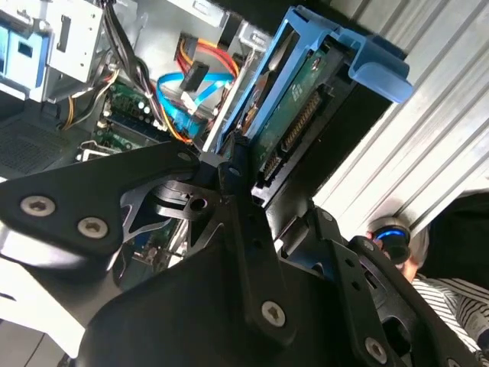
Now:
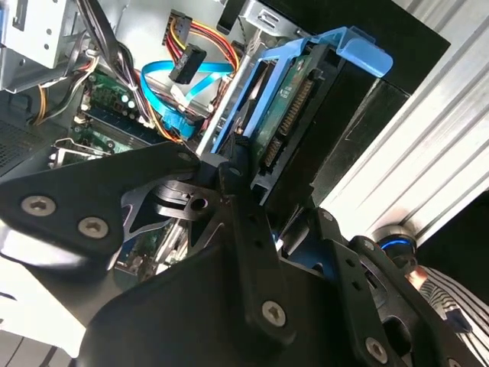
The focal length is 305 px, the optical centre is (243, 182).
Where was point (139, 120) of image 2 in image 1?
[154, 123]
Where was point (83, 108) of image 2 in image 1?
[105, 114]
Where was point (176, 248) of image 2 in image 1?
[186, 240]
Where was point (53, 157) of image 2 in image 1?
[78, 158]
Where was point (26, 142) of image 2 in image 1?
[57, 145]
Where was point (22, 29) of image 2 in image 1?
[64, 51]
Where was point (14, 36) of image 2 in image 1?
[56, 57]
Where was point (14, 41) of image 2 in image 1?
[56, 61]
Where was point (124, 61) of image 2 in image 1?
[141, 73]
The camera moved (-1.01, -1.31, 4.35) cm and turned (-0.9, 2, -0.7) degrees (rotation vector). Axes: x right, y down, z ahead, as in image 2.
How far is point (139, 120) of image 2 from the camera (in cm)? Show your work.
Same point in image 1: (154, 123)
Lens distortion: small
With the camera's turn undone = (154, 123) rotated by (0.9, -2, 0.7) degrees = (143, 116)
Disparity in x = 143 - 139 = 4 px, too small to triangulate
Depth ≈ 35.2 cm
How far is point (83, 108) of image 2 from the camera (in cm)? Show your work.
Same point in image 1: (105, 114)
Lens distortion: small
With the camera's turn undone = (105, 114) rotated by (0.9, -2, 0.7) degrees = (92, 106)
Disparity in x = 92 - 83 = 9 px, too small to triangulate
Depth ≈ 34.6 cm
